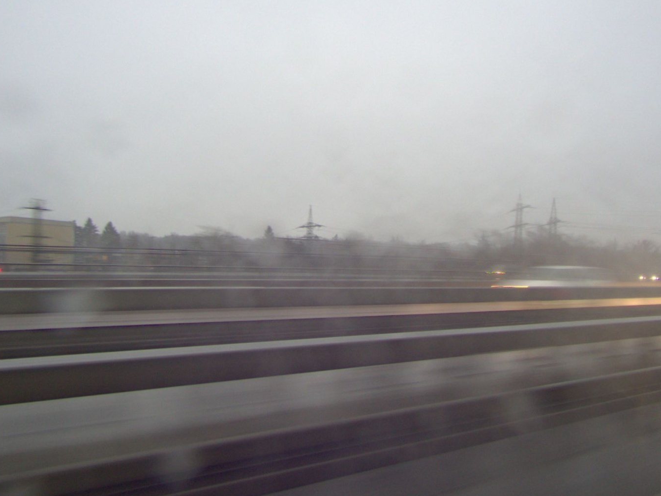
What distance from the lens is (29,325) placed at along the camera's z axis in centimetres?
340

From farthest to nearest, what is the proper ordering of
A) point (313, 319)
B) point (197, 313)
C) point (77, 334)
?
1. point (313, 319)
2. point (197, 313)
3. point (77, 334)

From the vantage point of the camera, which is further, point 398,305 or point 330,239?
point 330,239

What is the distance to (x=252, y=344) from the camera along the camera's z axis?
3927mm

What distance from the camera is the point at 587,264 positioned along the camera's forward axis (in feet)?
58.0

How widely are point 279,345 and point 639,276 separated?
214 inches

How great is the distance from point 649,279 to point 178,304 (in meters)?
6.66

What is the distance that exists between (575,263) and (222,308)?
56.4 ft

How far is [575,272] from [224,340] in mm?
15844

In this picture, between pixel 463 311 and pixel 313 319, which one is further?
pixel 463 311

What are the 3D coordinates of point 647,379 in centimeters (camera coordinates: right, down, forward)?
(262, 104, 407)

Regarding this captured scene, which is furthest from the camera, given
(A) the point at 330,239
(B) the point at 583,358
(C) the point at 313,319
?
(A) the point at 330,239

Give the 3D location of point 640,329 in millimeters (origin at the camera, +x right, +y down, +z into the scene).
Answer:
(2808, 719, 4478)

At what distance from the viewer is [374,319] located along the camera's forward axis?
4.63 metres

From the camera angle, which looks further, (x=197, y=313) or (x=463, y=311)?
(x=463, y=311)

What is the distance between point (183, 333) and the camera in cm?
397

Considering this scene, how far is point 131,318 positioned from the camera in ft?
12.1

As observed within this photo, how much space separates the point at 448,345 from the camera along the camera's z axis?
3.22 meters

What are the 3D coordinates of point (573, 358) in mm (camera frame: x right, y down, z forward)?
(2918, 1290, 5905)

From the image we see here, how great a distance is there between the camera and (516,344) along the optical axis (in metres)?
3.64

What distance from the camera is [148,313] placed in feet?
12.0

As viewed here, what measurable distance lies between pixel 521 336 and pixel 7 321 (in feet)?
12.0

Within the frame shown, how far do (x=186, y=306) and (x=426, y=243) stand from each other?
25917 millimetres
